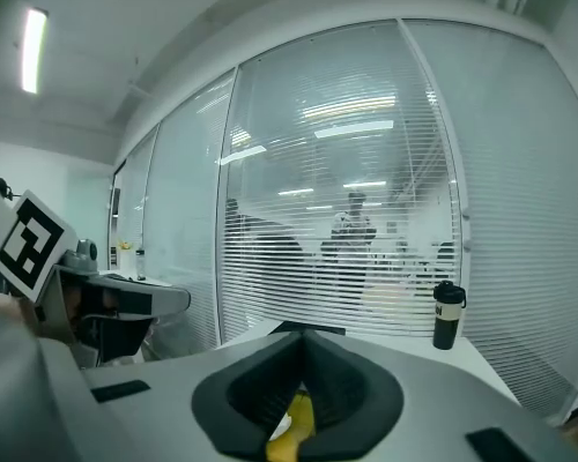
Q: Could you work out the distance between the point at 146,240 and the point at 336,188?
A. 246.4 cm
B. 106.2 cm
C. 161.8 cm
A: C
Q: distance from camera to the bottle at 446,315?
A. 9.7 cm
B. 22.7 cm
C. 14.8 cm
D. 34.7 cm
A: D
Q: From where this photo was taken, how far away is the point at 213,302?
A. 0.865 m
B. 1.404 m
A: A
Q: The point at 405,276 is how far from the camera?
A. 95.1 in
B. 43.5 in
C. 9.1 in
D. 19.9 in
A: D
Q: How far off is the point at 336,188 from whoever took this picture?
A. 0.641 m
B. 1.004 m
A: A
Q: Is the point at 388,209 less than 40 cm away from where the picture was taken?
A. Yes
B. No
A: B
